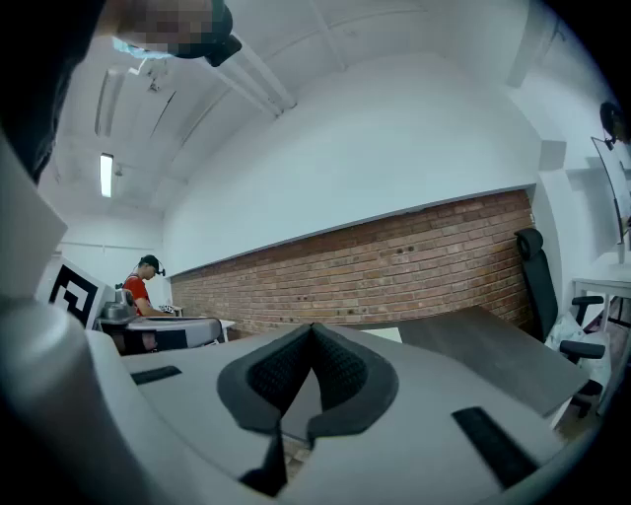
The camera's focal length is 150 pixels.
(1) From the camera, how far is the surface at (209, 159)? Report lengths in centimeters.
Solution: 181.9 cm.
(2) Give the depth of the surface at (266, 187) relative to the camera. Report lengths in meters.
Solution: 1.198 m.
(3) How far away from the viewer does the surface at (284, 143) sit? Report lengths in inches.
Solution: 45.6 in.
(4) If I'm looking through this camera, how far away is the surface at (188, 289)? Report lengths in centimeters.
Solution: 209.6 cm.
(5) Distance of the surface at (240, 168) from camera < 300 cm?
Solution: Yes.
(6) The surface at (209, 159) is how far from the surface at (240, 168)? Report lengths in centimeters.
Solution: 105.2 cm.
